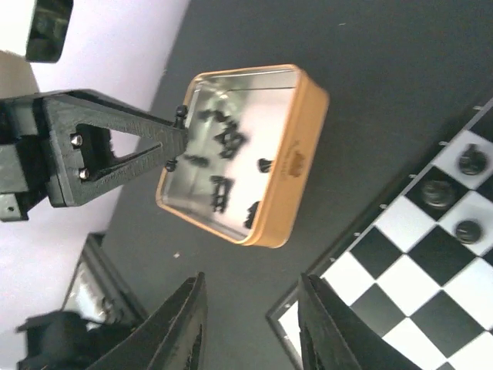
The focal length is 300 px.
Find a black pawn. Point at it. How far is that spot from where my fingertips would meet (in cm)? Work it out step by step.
Where the fingertips would meet: pixel (252, 290), depth ≈ 9.6 cm
Black pawn: pixel (473, 161), depth ≈ 20.4 cm
Forward = object depth - fingertip depth = 20.4 - 9.6 = 10.8 cm
Right of the fingertips ≈ 15.5 cm
Down from the fingertips ≈ -5.0 cm
Distance = √(forward² + right² + down²) = √(10.8² + 15.5² + (-5.0)²) = 19.5 cm
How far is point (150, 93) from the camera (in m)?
0.680
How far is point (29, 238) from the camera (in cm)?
61.2
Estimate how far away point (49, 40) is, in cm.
17.5
